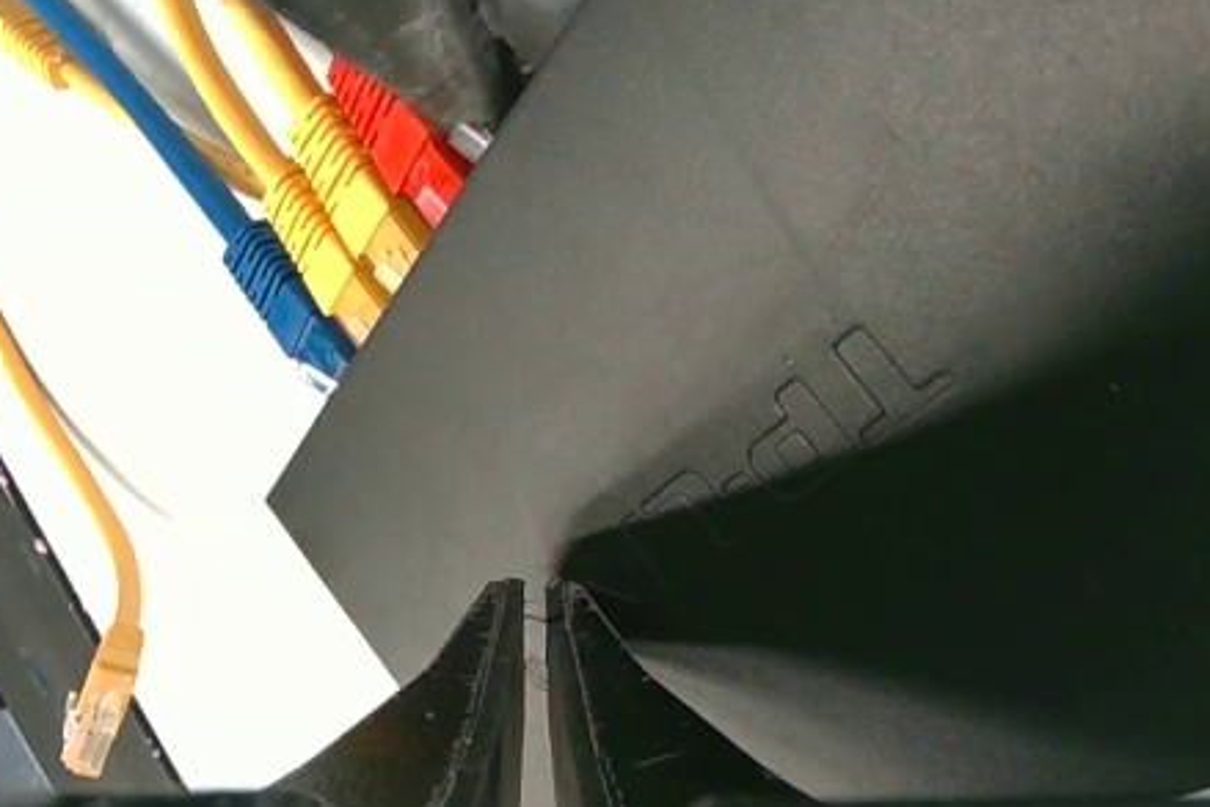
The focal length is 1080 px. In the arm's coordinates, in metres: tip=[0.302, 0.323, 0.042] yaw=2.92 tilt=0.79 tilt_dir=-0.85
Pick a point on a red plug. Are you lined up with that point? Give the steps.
Red plug: at (425, 169)
Going straight down, the gripper lands at: (553, 587)
Error right in the image ≈ -0.033 m
Error up in the image ≈ 0.052 m
Image right, in the arm's axes = (cos(yaw), sin(yaw)) = (cos(2.92), sin(2.92)) = (-0.976, 0.220)
Image up, in the arm's axes = (-sin(yaw), cos(yaw)) = (-0.220, -0.976)
Move = error right × image right + error up × image up = -0.033 × (-0.976, 0.220) + 0.052 × (-0.220, -0.976) = (0.021, -0.058) m
New position = tip + move = (0.302, 0.323) + (0.021, -0.058) = (0.323, 0.265) m
Distance to move = √(0.021² + (-0.058)²) = 0.062 m
Lined up (within 0.02 m)? 0.062 ≥ 0.02, so no
